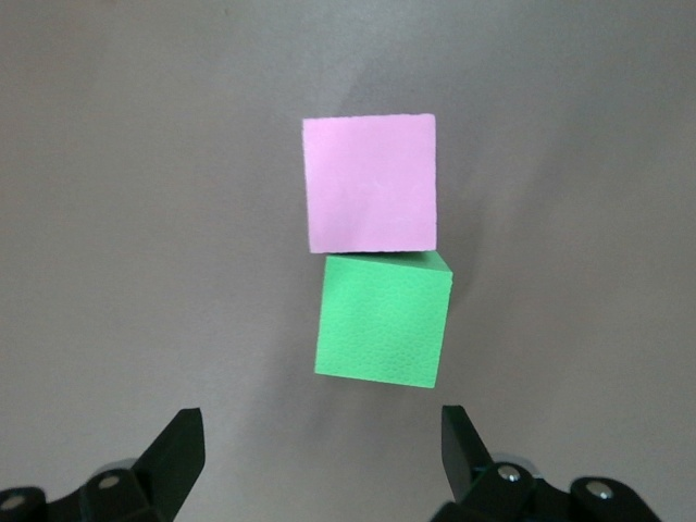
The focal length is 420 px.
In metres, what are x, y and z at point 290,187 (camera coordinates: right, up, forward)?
(-0.036, 0.045, 0.251)

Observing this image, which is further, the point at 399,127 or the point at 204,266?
the point at 204,266

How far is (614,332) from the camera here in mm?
254

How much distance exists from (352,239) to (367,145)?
43 mm

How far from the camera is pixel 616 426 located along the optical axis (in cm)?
26.6

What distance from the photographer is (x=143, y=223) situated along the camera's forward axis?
261 mm

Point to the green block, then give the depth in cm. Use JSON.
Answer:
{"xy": [383, 320], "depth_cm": 19.8}

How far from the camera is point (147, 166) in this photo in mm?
254

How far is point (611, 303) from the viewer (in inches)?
9.89

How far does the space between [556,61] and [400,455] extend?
0.257 m

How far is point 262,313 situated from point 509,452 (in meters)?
0.185

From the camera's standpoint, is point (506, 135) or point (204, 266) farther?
point (204, 266)

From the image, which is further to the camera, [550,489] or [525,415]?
[525,415]

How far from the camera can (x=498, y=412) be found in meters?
0.270

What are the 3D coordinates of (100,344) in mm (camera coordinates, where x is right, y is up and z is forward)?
(-167, -54, 279)

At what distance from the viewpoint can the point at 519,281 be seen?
0.828ft

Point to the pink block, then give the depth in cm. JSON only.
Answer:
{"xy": [370, 182], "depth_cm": 19.1}

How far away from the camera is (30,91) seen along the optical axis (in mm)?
250

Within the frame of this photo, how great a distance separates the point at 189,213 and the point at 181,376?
0.109m
